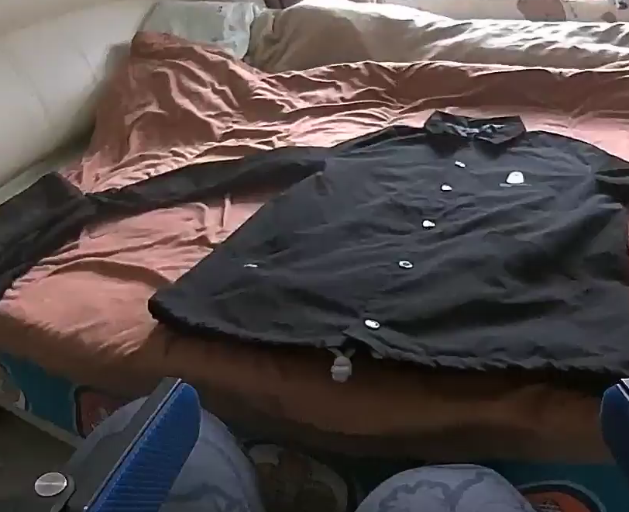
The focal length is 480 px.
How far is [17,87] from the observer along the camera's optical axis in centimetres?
100.8

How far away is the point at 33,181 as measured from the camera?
42.15 inches

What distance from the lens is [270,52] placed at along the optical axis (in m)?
1.498

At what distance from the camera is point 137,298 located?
0.578 metres

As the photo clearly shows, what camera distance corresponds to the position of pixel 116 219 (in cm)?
78.9

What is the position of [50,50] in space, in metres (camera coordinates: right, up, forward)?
(-0.760, 0.548, 1.124)

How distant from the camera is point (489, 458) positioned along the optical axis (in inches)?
14.27

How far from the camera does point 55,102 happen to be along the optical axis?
112.4 centimetres

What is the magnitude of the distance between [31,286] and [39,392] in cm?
15.4

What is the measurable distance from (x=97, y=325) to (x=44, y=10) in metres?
1.080

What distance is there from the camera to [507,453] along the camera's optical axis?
0.349 m

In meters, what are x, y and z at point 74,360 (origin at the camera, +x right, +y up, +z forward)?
(-0.304, -0.129, 0.548)

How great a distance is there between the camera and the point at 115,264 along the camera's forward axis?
631 mm

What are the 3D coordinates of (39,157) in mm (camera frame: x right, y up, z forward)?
(-710, 234, 1076)
